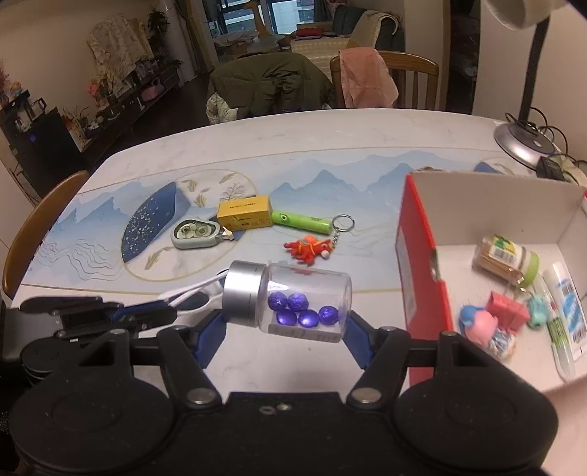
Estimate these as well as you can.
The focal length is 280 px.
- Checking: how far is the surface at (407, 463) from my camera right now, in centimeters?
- 3.4 centimeters
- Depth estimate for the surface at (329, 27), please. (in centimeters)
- 326.9 centimeters
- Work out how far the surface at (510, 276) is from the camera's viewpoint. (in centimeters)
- 24.2 centimeters
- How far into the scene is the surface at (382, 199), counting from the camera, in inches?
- 15.2 inches
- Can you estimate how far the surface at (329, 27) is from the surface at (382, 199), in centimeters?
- 423.3 centimeters
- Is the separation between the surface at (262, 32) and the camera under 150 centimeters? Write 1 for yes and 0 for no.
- 0
